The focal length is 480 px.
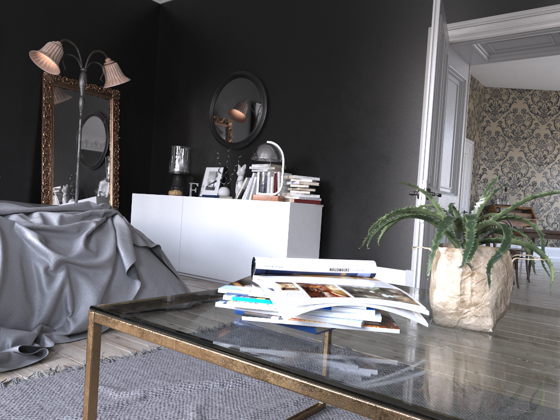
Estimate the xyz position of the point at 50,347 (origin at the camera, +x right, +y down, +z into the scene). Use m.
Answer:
(-1.18, 0.66, 2.50)

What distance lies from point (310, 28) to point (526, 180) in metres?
8.11

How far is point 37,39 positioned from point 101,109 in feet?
3.34

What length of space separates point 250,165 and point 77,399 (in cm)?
396

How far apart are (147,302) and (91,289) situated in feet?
6.20

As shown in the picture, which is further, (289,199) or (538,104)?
(538,104)

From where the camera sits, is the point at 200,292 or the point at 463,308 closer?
the point at 463,308

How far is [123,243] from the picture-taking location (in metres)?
3.22

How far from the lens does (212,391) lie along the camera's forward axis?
83.5 inches

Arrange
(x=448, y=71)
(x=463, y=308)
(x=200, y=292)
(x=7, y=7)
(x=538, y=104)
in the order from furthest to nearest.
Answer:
(x=538, y=104)
(x=7, y=7)
(x=448, y=71)
(x=200, y=292)
(x=463, y=308)

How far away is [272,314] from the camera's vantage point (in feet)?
3.32

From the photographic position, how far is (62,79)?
563 cm

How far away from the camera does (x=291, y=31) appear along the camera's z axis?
5311 millimetres

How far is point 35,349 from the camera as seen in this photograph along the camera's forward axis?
241 cm

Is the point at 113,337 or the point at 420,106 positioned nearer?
the point at 113,337

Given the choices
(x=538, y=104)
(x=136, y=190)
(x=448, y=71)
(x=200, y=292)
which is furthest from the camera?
(x=538, y=104)

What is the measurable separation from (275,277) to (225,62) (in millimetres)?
5287

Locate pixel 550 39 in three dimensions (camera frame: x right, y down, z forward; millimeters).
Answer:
(2288, -1520, 4094)

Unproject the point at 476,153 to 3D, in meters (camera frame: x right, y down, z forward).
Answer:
(4.42, -1.48, 10.94)

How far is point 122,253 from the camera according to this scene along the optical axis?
10.4 feet

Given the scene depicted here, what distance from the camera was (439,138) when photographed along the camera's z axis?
161 inches

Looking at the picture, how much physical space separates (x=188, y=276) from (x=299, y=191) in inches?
63.4

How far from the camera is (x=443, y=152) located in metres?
4.54
